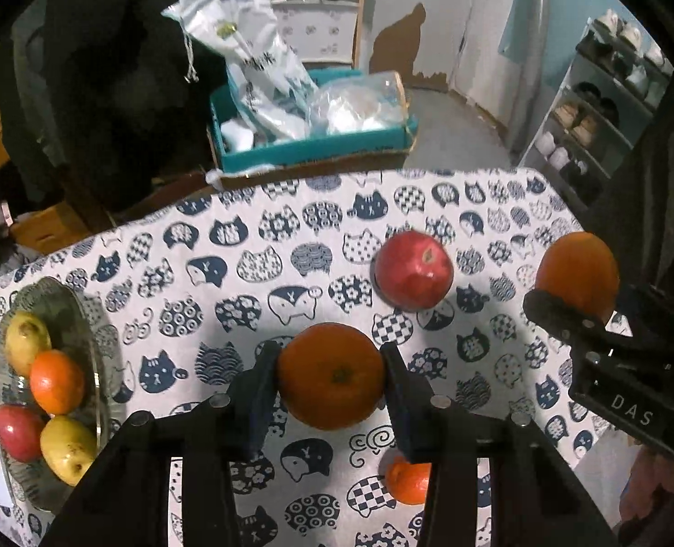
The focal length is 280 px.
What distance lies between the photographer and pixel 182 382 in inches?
7.01

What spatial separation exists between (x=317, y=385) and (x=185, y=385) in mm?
148

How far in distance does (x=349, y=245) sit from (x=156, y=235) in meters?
0.196

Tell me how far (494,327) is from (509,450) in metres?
0.236

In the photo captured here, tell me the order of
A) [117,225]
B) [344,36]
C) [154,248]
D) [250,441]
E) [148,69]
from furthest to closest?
1. [117,225]
2. [344,36]
3. [148,69]
4. [154,248]
5. [250,441]

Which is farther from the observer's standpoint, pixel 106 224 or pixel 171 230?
pixel 106 224

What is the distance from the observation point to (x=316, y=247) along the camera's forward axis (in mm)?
271

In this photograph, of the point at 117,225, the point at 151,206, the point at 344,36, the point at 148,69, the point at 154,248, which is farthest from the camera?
the point at 117,225

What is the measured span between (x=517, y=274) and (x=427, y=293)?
170 millimetres

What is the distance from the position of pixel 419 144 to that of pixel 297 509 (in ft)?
4.014

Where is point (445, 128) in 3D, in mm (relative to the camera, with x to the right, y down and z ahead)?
(538, -712, 1173)

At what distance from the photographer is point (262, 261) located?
0.254 meters

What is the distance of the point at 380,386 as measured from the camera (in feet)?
0.313

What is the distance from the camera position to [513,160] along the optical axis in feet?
3.724

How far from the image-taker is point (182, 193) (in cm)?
60.2

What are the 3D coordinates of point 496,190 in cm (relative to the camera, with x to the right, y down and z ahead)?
(22.9, -11.8, 34.1)

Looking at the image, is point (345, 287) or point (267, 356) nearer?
point (267, 356)

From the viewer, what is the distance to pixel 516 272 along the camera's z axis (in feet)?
0.969

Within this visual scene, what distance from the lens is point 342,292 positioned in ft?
0.839

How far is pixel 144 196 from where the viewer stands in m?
0.613

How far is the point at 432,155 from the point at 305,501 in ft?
3.827

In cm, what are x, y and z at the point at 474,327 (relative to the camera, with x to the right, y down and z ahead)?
(14.0, 5.4, 25.5)
